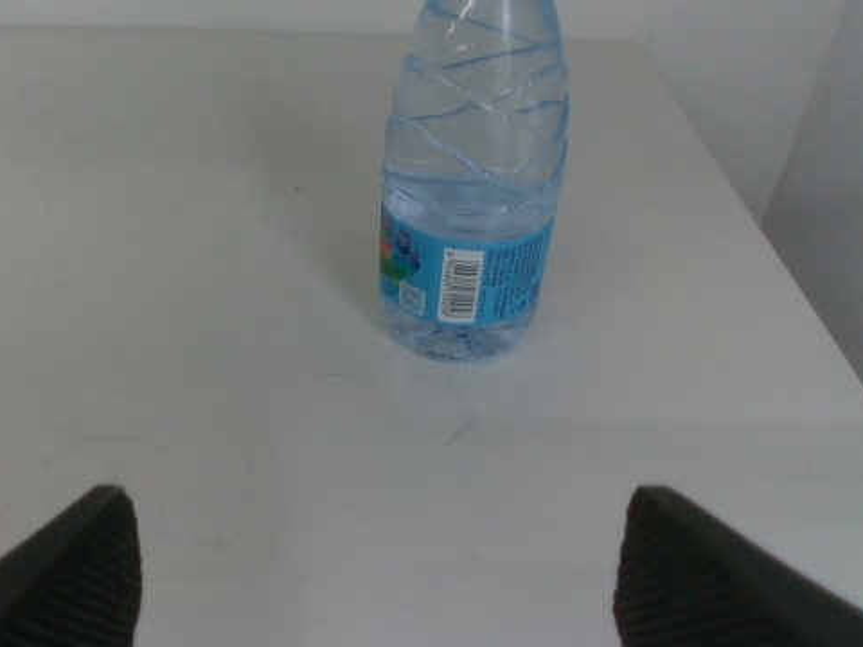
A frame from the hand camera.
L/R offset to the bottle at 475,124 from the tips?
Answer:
Right by 0.034 metres.
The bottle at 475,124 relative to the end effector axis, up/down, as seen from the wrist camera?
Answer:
Up by 0.041 metres.
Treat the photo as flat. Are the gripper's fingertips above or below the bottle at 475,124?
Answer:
Below.
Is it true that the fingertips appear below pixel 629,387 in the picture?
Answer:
Yes.
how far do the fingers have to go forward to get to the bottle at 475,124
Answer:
0.158 metres.
